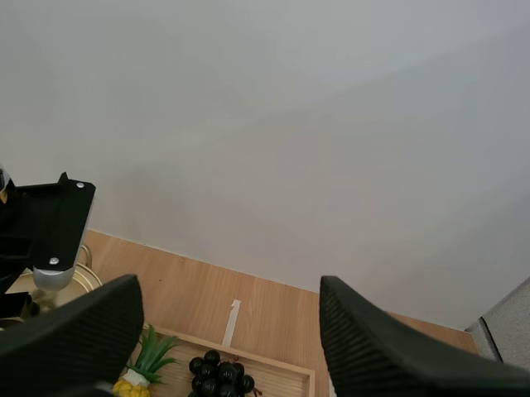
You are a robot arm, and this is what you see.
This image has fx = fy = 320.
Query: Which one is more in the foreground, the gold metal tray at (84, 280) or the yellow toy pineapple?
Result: the yellow toy pineapple
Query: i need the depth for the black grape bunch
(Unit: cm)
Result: ~38.6 cm
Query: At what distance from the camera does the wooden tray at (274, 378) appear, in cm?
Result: ~43.9 cm
